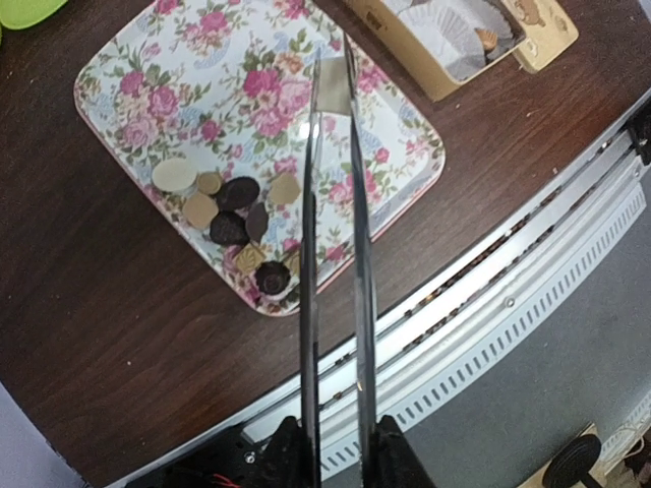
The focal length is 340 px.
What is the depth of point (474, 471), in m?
0.350
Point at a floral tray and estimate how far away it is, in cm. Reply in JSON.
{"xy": [201, 81], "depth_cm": 25.6}
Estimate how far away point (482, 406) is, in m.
0.337
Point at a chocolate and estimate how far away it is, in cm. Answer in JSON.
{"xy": [272, 275], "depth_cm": 27.0}
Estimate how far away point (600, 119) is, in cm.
31.7
